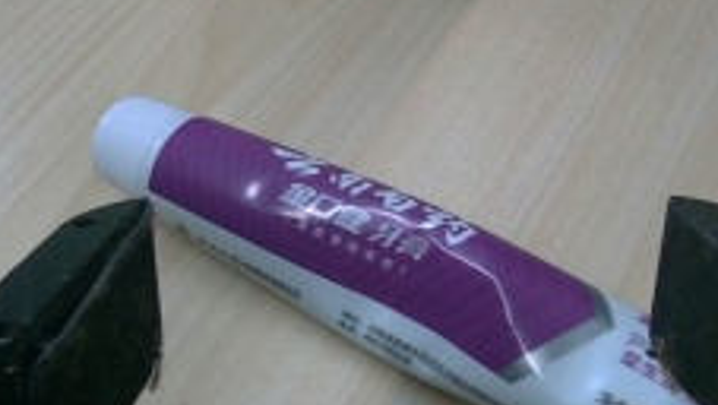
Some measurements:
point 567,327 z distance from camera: 5.5 inches.
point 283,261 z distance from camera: 6.5 inches.
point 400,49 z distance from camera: 8.6 inches.
